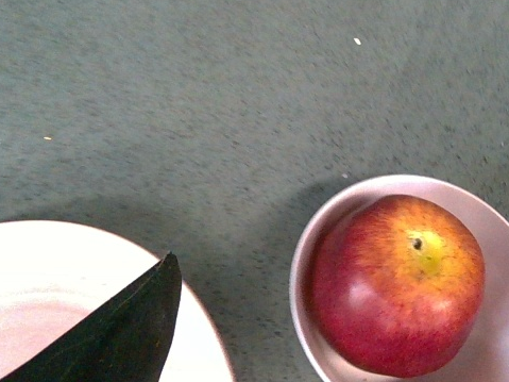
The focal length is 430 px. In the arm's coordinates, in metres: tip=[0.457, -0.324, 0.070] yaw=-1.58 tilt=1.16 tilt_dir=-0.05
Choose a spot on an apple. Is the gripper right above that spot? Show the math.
Apple: at (395, 292)
Spot straight below the gripper: (307, 366)
Error right in the image ≈ 0.034 m
Error up in the image ≈ 0.023 m
Image right, in the arm's axes = (cos(yaw), sin(yaw)) = (cos(-1.58), sin(-1.58)) = (-0.009, -1.000)
Image up, in the arm's axes = (-sin(yaw), cos(yaw)) = (1.000, -0.009)
Move = error right × image right + error up × image up = 0.034 × (-0.009, -1.000) + 0.023 × (1.000, -0.009) = (0.023, -0.034) m
Goal = tip + move = (0.457, -0.324) + (0.023, -0.034) = (0.480, -0.358) m
Distance to move = √(0.023² + (-0.034)²) = 0.041 m
Lined up (within 0.02 m)? 0.041 ≥ 0.02, so no
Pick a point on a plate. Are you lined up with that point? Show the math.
Plate: at (40, 273)
Spot straight below the gripper: (307, 366)
Error right in the image ≈ -0.140 m
Error up in the image ≈ 0.051 m
Image right, in the arm's axes = (cos(yaw), sin(yaw)) = (cos(-1.58), sin(-1.58)) = (-0.009, -1.000)
Image up, in the arm's axes = (-sin(yaw), cos(yaw)) = (1.000, -0.009)
Move = error right × image right + error up × image up = -0.140 × (-0.009, -1.000) + 0.051 × (1.000, -0.009) = (0.052, 0.140) m
Goal = tip + move = (0.457, -0.324) + (0.052, 0.140) = (0.509, -0.184) m
Distance to move = √(0.052² + 0.140²) = 0.149 m
Lined up (within 0.02 m)? 0.149 ≥ 0.02, so no
